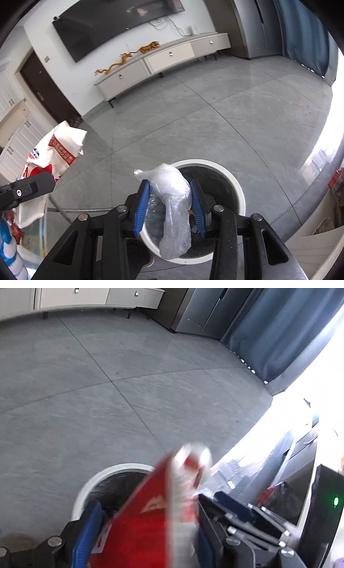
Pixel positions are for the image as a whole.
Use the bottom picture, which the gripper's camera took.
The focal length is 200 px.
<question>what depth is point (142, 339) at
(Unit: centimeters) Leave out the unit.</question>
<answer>142</answer>
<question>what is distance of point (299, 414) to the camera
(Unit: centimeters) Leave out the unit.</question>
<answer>212</answer>
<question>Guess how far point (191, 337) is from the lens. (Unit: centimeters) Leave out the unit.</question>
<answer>192</answer>
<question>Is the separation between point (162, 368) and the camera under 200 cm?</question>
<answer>Yes</answer>
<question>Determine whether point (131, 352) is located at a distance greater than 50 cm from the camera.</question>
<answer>Yes</answer>
